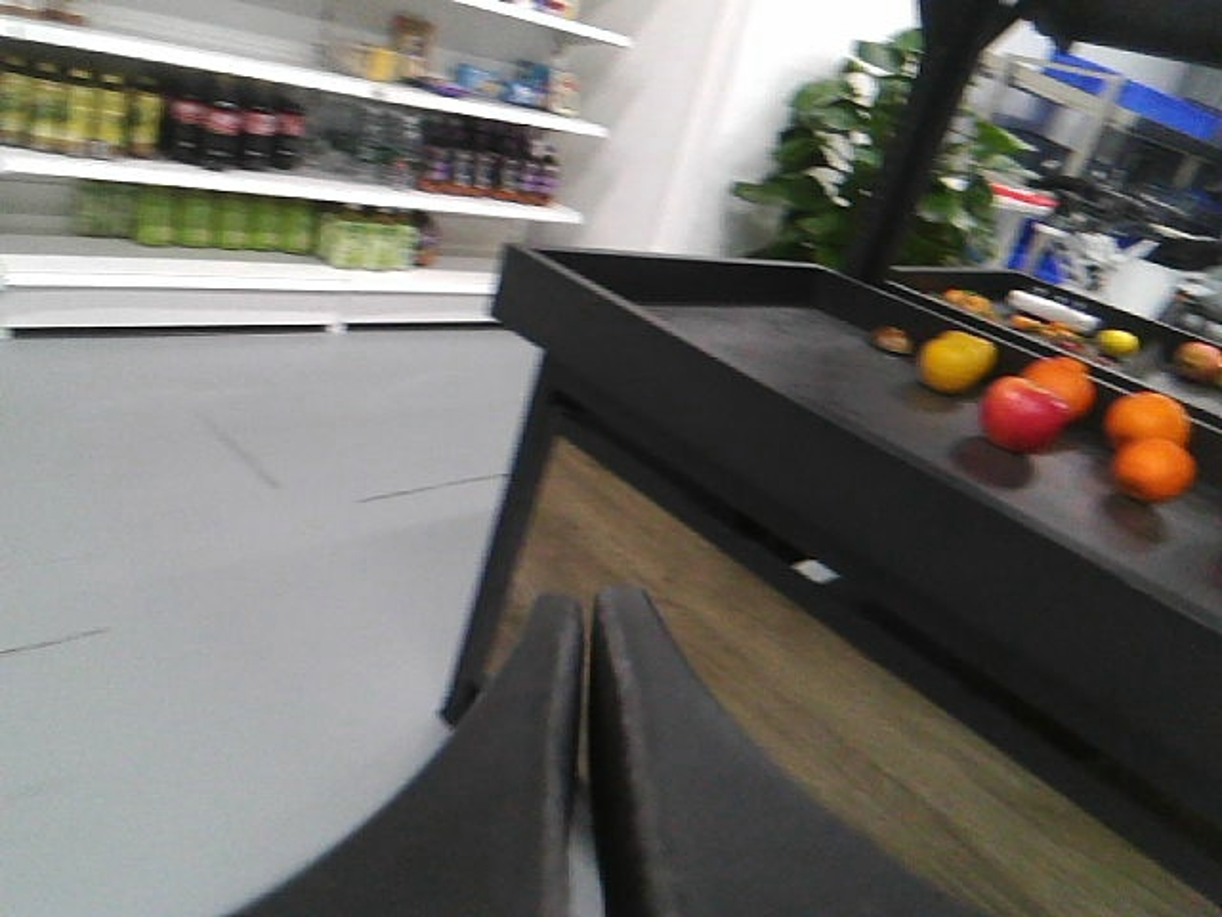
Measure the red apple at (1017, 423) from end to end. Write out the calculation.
Physical span ≈ 8.4 cm
Edge pixels: (1006, 447), (1037, 386)
Apparent span = √((1037 - 1006)² + (447 - 386)²) = 68 px
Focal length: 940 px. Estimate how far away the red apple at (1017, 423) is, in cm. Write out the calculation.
Depth = focal length × physical span / apparent span = 940 × 8.4 / 68 = 116.1 cm
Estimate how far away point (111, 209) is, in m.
2.621
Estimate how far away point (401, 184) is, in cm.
298.1
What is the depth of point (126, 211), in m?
2.646
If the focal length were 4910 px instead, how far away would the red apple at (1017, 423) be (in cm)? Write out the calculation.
Depth = focal length × physical span / apparent span = 4910 × 8.4 / 68 = 606.5 cm
